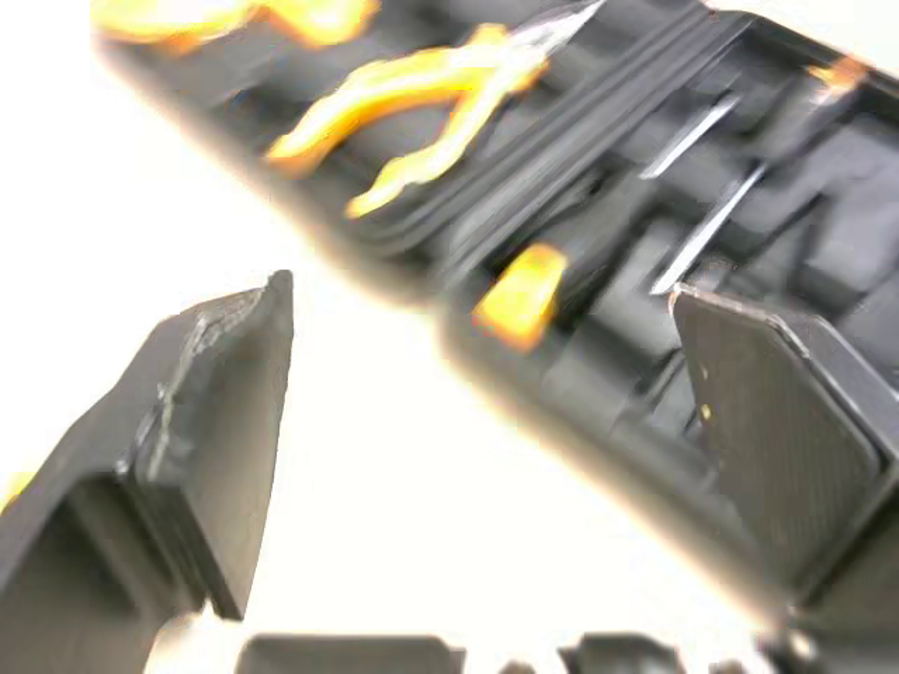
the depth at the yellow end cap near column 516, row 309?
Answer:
14.8 cm
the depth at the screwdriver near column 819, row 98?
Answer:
22.7 cm
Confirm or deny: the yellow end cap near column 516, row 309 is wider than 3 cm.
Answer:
no
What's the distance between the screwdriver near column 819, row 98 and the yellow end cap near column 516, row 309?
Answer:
18.1 cm
